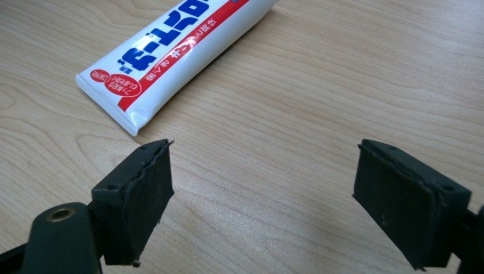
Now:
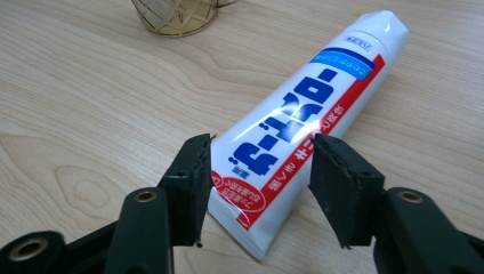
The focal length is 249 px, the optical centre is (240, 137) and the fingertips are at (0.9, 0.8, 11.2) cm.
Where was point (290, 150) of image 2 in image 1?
[166, 51]
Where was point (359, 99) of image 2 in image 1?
[232, 17]
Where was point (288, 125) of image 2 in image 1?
[168, 33]
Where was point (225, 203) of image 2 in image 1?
[109, 93]
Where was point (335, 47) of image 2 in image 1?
out of view
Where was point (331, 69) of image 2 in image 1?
out of view
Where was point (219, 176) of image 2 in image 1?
[108, 74]
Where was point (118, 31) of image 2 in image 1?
out of view
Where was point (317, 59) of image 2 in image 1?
out of view
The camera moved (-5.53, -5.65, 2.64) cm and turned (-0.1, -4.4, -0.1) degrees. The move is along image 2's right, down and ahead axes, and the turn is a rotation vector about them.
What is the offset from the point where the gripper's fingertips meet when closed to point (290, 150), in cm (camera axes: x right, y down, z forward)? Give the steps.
In image 1: (166, 51)
Lens distortion: small
Without the rotation = (166, 51) rotated by (0.1, 4.4, 0.1) degrees = (186, 52)
Shift in x = 186 - 290 = -104 px
Pixels from centre = 186 - 240 = -54 px
Depth = (focal length × move right - pixels from centre × move ahead) / shift = (249 × (-5.53) - (-54) × 2.64) / (-104) = (-1376.97 - (-142.56)) / (-104) = -1234.41 / (-104) = 11.9 cm
Right of the camera = (x - centre x) × depth / focal length = (290 - 240) × 11.9 / 249 = 2.4 cm
Down from the camera = (y - centre y) × depth / focal length = (150 - 137) × 11.9 / 249 = 0.6 cm
From the fingertips = (right, down, depth) - fingertips = (2.4, 0.6, 11.9) - (0.9, 0.8, 11.2) = (1.5, -0.2, 0.7) cm
Between the fingers? maybe
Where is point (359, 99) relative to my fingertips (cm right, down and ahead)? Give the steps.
In image 1: (232, 17)
Lens distortion: small
Without the rotation = (232, 17) rotated by (0.1, 4.4, 0.1) degrees = (251, 16)
Shift in x = 251 - 359 = -108 px
Pixels from centre = 251 - 240 = 11 px
Depth = (focal length × move right - pixels from centre × move ahead) / shift = (249 × (-5.53) - 11 × 2.64) / (-108) = (-1376.97 - 29.04) / (-108) = -1406.01 / (-108) = 13.0 cm
Right of the camera = (x - centre x) × depth / focal length = (359 - 240) × 13.0 / 249 = 6.2 cm
Down from the camera = (y - centre y) × depth / focal length = (99 - 137) × 13.0 / 249 = -2.0 cm
From the fingertips = (right, down, depth) - fingertips = (6.2, -2.0, 13.0) - (0.9, 0.8, 11.2) = (5.3, -2.8, 1.8) cm
Between the fingers? no
